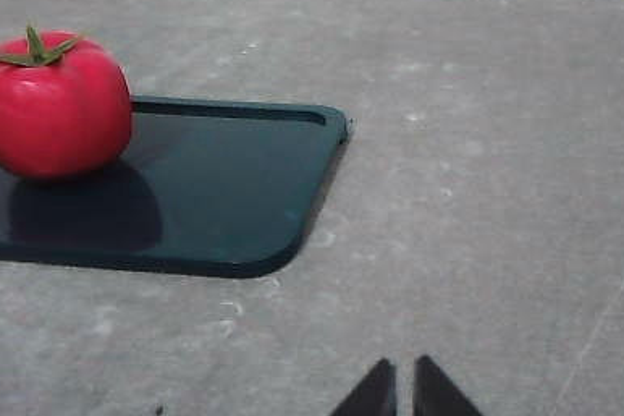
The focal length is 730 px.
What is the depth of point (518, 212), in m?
0.370
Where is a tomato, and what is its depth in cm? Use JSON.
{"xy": [49, 96], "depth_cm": 35.1}
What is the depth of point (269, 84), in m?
0.501
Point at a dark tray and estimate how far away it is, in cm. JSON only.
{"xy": [210, 193], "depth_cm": 37.9}
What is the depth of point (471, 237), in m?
0.354
